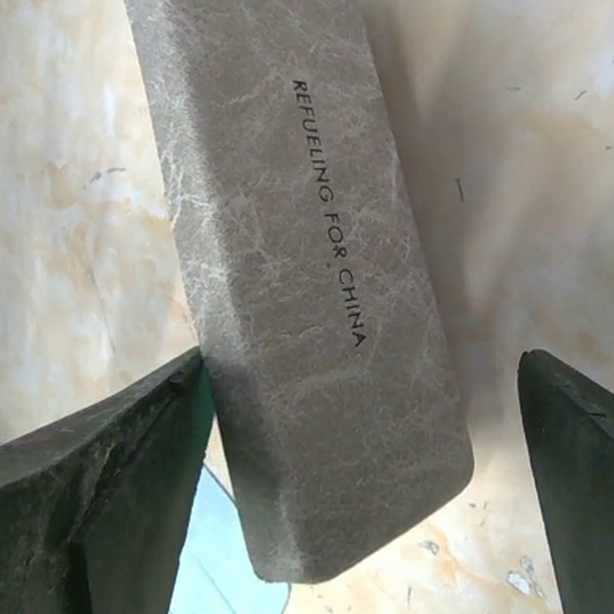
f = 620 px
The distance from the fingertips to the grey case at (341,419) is 1.7 cm.
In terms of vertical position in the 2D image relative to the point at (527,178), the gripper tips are further down.
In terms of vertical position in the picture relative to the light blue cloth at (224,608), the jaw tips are further up.
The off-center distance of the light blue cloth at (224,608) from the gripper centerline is 7.4 cm left.
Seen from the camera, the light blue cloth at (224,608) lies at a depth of 29.6 cm.
